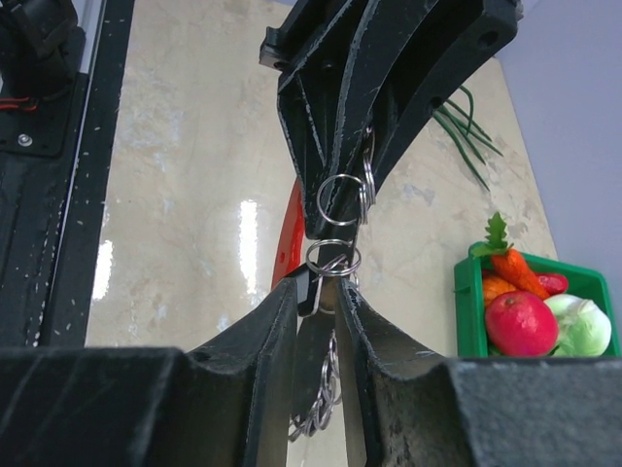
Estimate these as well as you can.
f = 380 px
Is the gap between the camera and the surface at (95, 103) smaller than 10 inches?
Nope.

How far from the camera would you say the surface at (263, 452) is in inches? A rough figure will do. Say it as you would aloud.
Three inches.

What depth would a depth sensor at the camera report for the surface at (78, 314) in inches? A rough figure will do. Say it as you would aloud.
Sixteen inches.

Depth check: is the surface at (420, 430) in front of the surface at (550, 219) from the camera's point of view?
Yep.

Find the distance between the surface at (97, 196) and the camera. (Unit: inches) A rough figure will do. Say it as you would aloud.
Eighteen inches.

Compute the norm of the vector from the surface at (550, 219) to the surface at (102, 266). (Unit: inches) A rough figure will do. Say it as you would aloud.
Twenty-eight inches.

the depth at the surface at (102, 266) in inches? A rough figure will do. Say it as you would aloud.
Seventeen inches.

